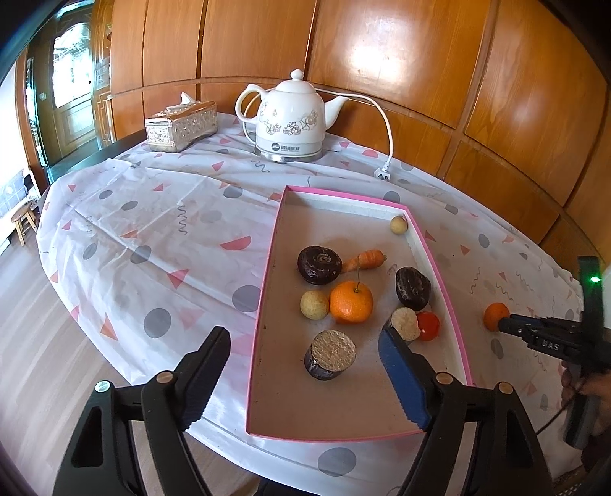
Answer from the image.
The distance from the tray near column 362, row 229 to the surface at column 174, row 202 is 0.287 m.
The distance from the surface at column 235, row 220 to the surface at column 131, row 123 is 1.087 m.
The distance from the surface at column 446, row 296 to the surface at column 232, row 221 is 0.277 m.
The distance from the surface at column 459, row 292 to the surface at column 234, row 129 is 0.642 m.
